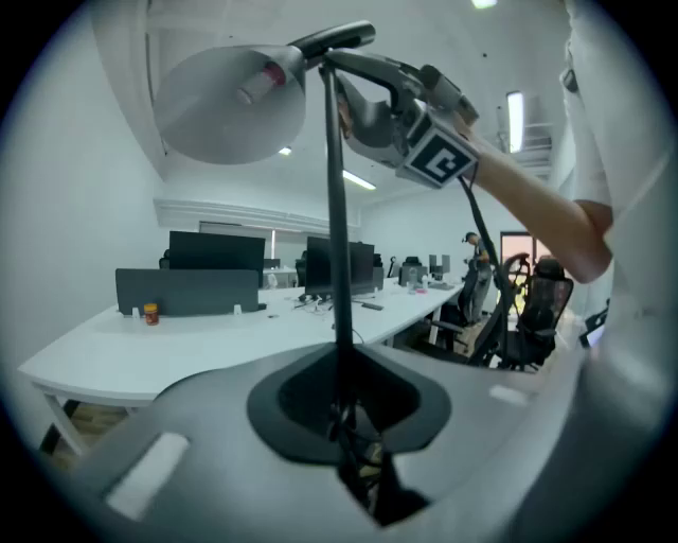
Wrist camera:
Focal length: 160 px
Operator: What's the depth of pixel (406,323) in this frame (cm)? A rough figure will do.
Robot: 86 centimeters
Operator: Need the closer of pixel (450,263) and pixel (309,225) to the camera.
Robot: pixel (450,263)
Operator: So how far is pixel (406,323) from pixel (219,224) (cm)? A rough figure will do.
Robot: 420 centimeters
Operator: Which would the camera see as farther away: pixel (219,224) or pixel (427,190)?
Robot: pixel (427,190)
Operator: What is the depth value of pixel (218,322) (cm)? A rough figure will do.
Robot: 67 centimeters
Operator: I'd like to know the distance between pixel (450,263) and pixel (218,322). [cm] A rough figure will do.
Robot: 417 centimeters
Operator: How much distance separates the camera from pixel (313,286) (cm)? A rough figure will do.
Robot: 101 centimeters
Operator: Compute the norm of the vector from pixel (309,225) to pixel (427,190). [cm] A rough figure will do.
Robot: 335 centimeters
